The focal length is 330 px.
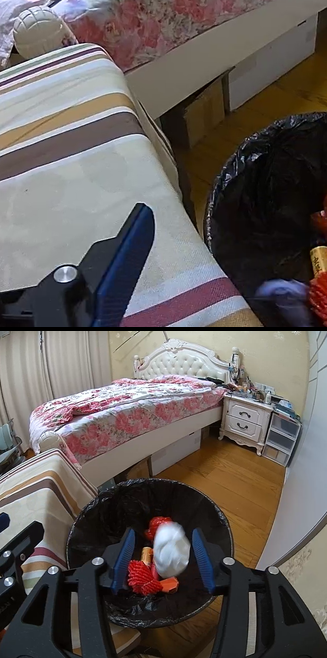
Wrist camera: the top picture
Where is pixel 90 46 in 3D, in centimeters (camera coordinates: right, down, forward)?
(-9.1, -13.1, 35.7)

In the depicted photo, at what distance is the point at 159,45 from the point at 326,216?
1.861 ft

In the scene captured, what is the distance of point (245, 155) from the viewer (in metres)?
0.291

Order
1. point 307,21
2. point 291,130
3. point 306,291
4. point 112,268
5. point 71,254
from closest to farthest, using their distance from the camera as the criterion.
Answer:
point 112,268
point 71,254
point 306,291
point 291,130
point 307,21

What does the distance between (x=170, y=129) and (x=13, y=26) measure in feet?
1.957

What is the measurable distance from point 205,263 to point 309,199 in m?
0.235

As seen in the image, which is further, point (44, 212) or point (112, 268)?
point (44, 212)

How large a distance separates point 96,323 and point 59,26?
1.775 ft

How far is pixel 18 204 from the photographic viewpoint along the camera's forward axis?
0.204m

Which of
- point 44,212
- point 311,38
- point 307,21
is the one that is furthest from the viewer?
point 311,38

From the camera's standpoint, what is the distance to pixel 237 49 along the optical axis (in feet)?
3.113

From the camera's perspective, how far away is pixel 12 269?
6.72 inches

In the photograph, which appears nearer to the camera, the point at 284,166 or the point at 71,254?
the point at 71,254

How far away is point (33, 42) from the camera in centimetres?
48.5

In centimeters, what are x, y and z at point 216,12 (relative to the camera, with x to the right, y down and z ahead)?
(12.9, -40.5, 80.2)

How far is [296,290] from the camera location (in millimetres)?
270

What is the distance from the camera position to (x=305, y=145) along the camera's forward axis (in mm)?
320

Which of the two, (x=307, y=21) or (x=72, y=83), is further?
(x=307, y=21)

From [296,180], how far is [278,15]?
35.21 inches

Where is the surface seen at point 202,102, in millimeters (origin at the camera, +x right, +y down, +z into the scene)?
(122, -194, 1013)

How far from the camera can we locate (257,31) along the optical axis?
97.1 centimetres

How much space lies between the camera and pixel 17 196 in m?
0.209

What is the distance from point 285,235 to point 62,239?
9.83 inches
